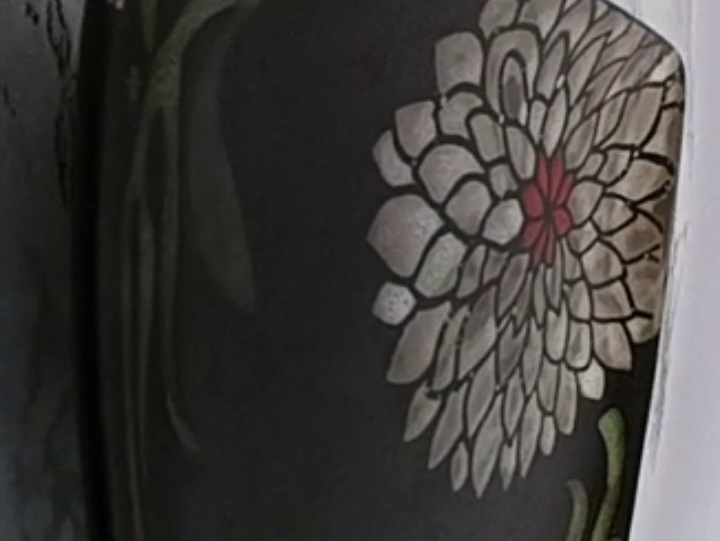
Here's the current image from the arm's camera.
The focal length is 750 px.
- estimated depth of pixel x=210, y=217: 3.6 inches.
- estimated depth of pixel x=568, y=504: 8.6 inches.
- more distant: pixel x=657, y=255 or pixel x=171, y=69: Pixel x=657, y=255.
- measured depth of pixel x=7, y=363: 3.4 inches.
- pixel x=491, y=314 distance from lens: 6.5 inches.
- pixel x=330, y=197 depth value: 4.5 inches.
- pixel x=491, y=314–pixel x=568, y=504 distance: 3.5 inches.
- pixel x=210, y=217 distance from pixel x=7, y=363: 1.2 inches.
